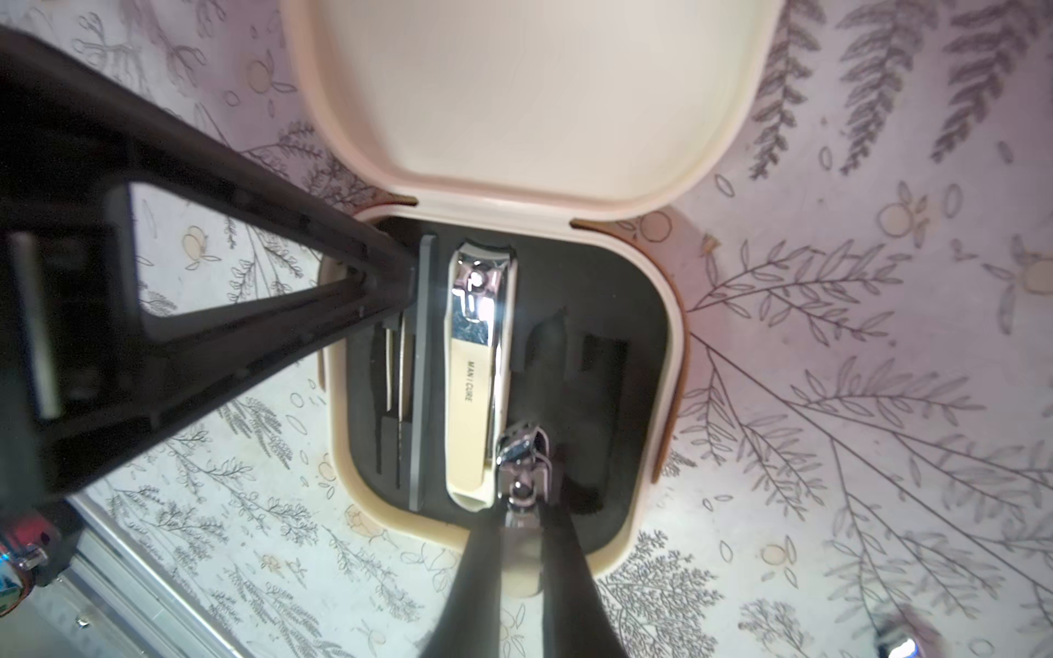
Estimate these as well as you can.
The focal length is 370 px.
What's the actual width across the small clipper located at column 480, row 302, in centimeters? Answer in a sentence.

The breadth of the small clipper located at column 480, row 302 is about 1.9 cm.

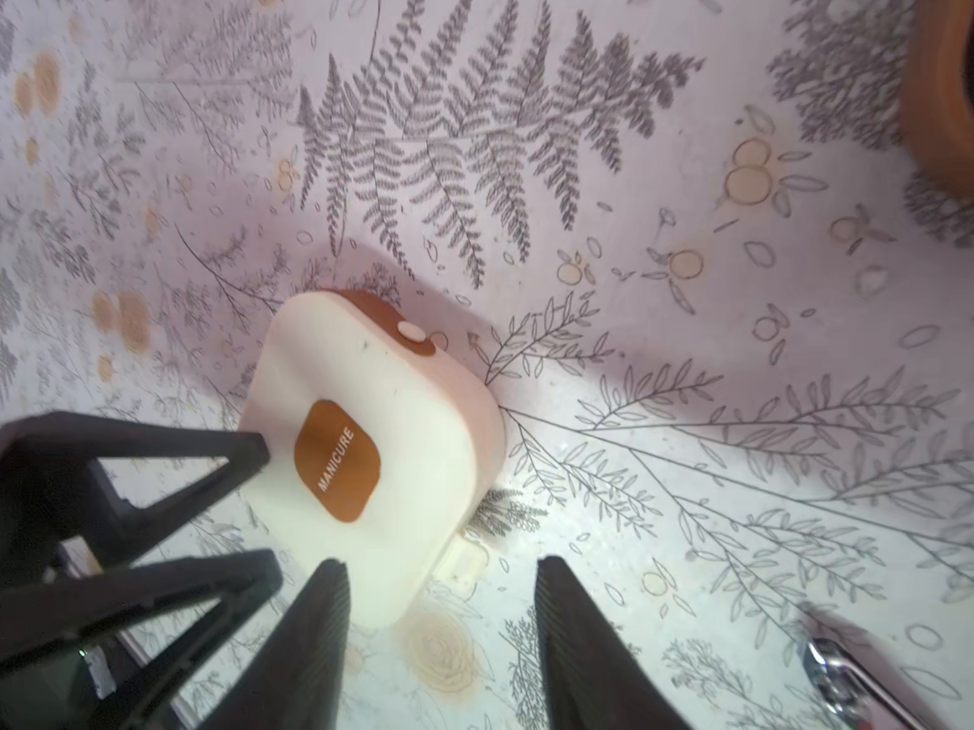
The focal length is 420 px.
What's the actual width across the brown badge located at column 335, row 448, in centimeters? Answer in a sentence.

The breadth of the brown badge located at column 335, row 448 is about 3.8 cm.

